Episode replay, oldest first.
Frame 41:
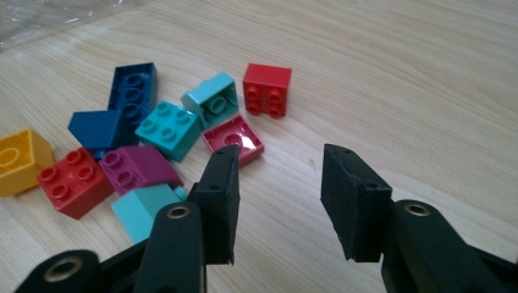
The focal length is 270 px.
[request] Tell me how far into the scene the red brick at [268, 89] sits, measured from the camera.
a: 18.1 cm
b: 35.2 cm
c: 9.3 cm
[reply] a
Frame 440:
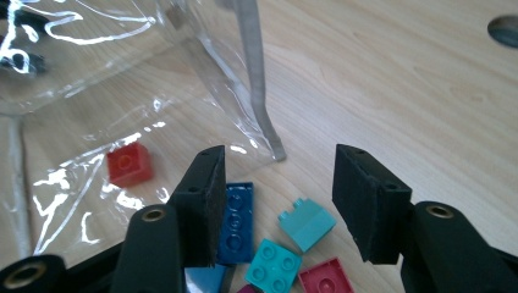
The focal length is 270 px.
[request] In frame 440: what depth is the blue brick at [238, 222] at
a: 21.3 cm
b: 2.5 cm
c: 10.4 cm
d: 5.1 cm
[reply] a
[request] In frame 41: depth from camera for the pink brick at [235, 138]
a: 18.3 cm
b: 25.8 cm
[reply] a
